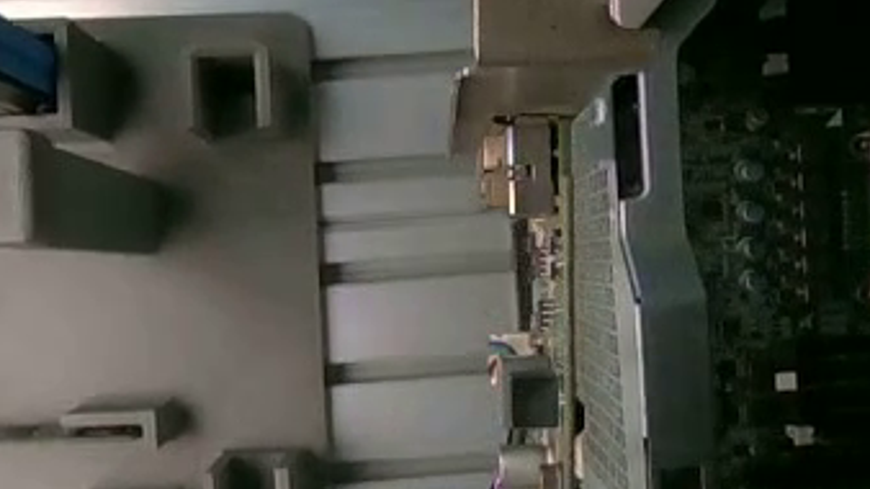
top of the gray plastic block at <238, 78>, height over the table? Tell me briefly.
It reaches 45 mm.
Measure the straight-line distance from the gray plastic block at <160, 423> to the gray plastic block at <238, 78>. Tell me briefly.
That's roughly 131 mm.
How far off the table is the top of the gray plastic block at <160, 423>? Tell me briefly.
Its top is 32 mm up.
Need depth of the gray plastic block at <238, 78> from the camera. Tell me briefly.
The gray plastic block at <238, 78> sits about 374 mm away.
